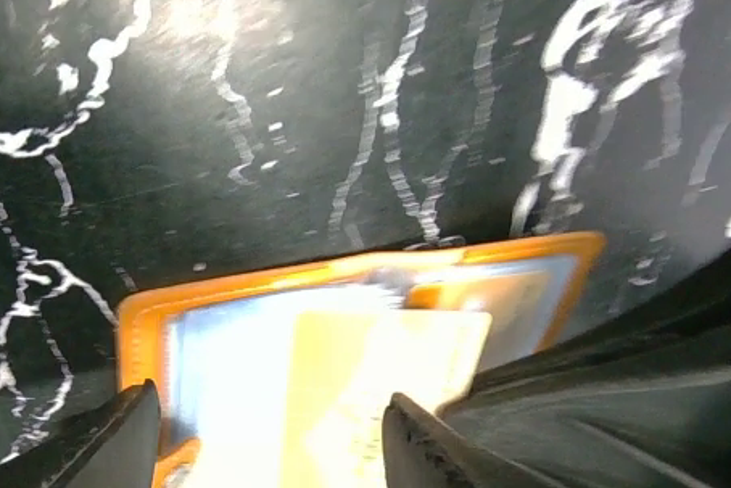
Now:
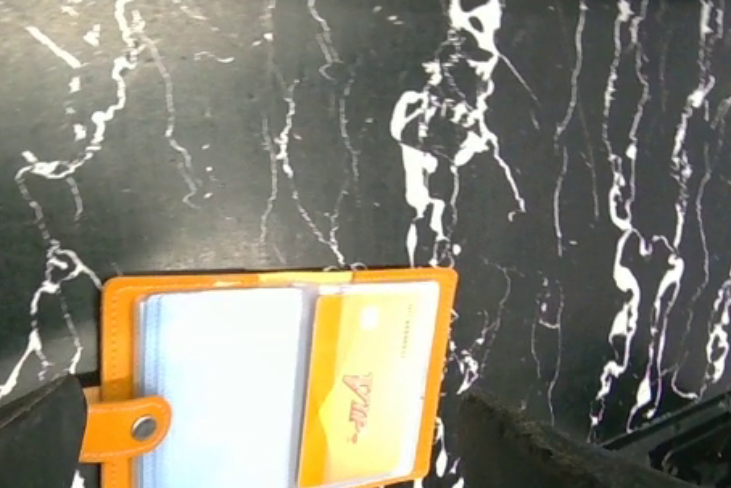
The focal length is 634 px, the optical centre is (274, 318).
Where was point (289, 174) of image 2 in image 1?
[389, 127]
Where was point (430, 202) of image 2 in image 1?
[565, 152]
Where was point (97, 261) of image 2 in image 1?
[96, 270]
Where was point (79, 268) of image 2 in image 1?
[68, 281]
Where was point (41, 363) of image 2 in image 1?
[15, 398]
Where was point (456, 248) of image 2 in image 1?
[577, 208]
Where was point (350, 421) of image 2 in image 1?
hidden
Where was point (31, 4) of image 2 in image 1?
out of view
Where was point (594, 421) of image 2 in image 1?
hidden
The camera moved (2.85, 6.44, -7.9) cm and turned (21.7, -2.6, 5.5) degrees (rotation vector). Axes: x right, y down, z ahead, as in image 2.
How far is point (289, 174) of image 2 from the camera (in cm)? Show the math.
In image 1: (389, 127)
Lens distortion: small
Corrected for the turn = (389, 127) rotated by (-21.7, 2.6, -5.5) degrees = (407, 361)
Disparity in y = 361 − 174 = 187 px
Pixels from centre = 361 − 318 = 43 px
Depth = (focal length × move down − pixels from centre × move ahead) / disparity = (634 × 6.44 − 43 × (-7.9)) / 187 = (4082.96 − (-339.7)) / 187 = 4422.66 / 187 = 23.7 cm
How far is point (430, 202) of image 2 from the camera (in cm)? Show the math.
In image 1: (565, 152)
Lens distortion: small
Corrected for the turn = (565, 152) rotated by (-21.7, 2.6, -5.5) degrees = (585, 367)
Disparity in y = 367 − 202 = 165 px
Pixels from centre = 367 − 318 = 49 px
Depth = (focal length × move down − pixels from centre × move ahead) / disparity = (634 × 6.44 − 49 × (-7.9)) / 165 = (4082.96 − (-387.1)) / 165 = 4470.06 / 165 = 27.1 cm
